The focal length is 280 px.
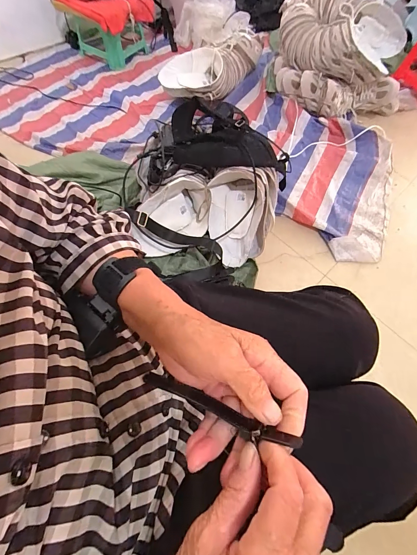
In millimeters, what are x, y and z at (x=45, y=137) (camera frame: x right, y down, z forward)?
(-643, -559, 1124)

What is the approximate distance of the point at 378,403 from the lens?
297mm

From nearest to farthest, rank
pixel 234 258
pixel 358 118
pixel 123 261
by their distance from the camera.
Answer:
pixel 123 261 → pixel 234 258 → pixel 358 118

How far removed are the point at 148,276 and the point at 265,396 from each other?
5.54 inches

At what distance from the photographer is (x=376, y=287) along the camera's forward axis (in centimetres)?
83.6

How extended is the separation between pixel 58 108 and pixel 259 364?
147.5cm

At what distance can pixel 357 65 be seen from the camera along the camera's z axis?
0.989 m

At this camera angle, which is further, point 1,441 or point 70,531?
point 70,531

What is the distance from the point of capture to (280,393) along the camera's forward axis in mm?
213

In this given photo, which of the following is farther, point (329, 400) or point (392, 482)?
point (329, 400)

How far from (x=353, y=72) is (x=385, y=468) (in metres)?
1.291

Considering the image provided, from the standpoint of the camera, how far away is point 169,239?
764 mm

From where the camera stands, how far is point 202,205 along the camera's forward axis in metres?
0.809

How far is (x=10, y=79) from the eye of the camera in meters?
1.294

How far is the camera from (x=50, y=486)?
0.183m

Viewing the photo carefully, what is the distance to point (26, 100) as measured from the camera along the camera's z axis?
1.231 meters

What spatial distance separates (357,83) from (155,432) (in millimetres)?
1377

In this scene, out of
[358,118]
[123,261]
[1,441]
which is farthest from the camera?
[358,118]

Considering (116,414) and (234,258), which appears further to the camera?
(234,258)

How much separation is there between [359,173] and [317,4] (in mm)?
705

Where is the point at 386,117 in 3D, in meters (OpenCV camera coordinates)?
(0.829, -0.748, 1.235)

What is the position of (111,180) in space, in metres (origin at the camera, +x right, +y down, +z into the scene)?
(-0.326, -0.333, 0.962)

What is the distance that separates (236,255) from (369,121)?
1.013 metres
